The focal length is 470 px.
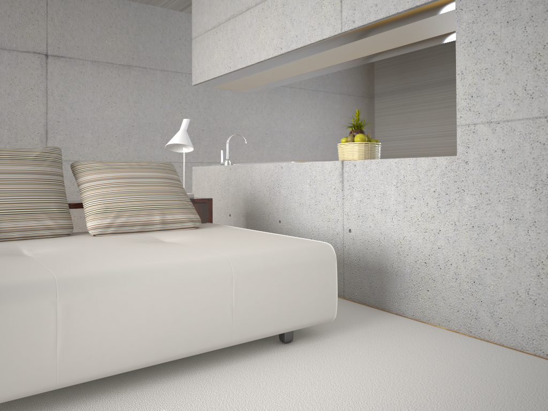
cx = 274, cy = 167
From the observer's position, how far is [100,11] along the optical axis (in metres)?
5.82

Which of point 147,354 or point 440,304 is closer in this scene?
point 147,354

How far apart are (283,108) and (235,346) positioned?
5.29 meters

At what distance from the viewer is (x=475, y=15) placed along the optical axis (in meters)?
2.64

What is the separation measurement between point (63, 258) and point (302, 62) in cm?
290

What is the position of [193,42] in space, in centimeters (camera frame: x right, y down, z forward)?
(-94, -147, 553)

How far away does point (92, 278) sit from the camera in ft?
6.23

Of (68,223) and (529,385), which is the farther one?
(68,223)

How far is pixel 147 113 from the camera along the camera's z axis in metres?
6.15

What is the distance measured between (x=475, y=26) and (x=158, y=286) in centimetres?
217

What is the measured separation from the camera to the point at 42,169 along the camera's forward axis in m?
3.11

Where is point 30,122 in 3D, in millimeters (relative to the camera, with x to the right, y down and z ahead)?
(-2750, -513, 5348)

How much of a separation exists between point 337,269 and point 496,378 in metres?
1.53

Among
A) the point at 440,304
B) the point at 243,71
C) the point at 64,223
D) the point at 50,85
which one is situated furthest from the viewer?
the point at 50,85

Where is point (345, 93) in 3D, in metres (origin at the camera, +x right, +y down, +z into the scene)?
(1.24, -1.29, 8.24)

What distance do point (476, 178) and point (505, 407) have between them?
1.20m

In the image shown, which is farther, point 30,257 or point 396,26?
point 396,26

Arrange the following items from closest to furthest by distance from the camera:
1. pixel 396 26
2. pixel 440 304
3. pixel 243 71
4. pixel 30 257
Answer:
pixel 30 257 → pixel 440 304 → pixel 396 26 → pixel 243 71

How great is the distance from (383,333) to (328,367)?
24.1 inches

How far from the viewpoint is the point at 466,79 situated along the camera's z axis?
2.68m

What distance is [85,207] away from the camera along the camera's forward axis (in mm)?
3147

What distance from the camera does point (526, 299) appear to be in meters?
2.41

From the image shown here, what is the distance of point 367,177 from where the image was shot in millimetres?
3290
